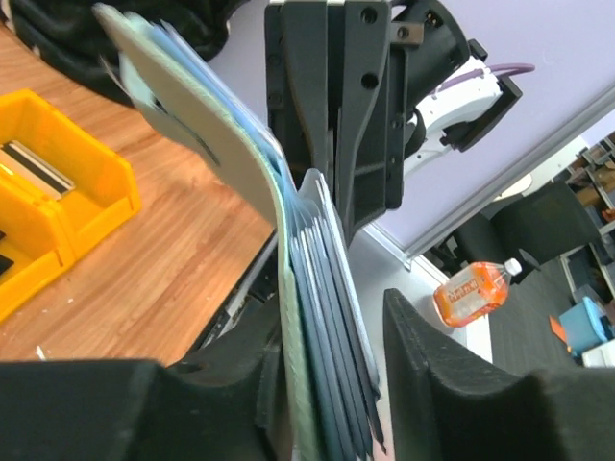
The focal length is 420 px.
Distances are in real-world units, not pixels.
Length of the straight line joining the spot at (580, 128) and the spot at (247, 66)?
Answer:
66.2 centimetres
How far is the spot at (8, 351) from me, looking through this camera?
Answer:
42.1 centimetres
Need to know if the spot at (247, 66) is further from the camera than the spot at (580, 128).
Answer:
Yep
Estimate how far from the lens the spot at (462, 362) is.
Answer:
7.3 centimetres
How far from the camera would you say the spot at (413, 422) is?
Answer:
6.0 centimetres
